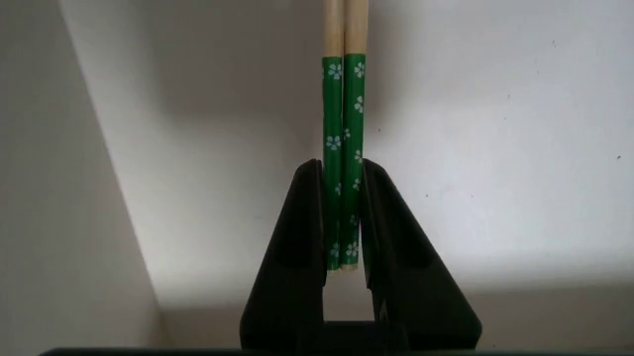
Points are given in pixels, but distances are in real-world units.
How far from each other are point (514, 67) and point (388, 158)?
0.073 metres

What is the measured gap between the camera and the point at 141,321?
0.176 metres

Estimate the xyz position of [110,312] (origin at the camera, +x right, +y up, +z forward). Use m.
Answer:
(-0.098, -0.065, 0.153)

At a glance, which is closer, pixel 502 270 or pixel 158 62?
pixel 158 62

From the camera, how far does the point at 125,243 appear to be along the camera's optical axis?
0.165 metres

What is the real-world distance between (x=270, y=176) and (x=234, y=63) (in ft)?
0.196

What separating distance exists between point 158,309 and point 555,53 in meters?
0.253

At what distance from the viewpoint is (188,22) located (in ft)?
0.454

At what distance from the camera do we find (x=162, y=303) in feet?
0.655

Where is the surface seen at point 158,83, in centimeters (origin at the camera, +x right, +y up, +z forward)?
(-7.3, 4.3, 14.8)

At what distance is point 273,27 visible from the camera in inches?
5.67

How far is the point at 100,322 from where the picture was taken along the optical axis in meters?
0.146

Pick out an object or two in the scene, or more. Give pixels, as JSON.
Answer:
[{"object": "chopsticks", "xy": [344, 128]}]

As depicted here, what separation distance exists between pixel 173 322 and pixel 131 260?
0.063 meters

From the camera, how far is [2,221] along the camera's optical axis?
10.2 centimetres

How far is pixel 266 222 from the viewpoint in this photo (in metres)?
0.184
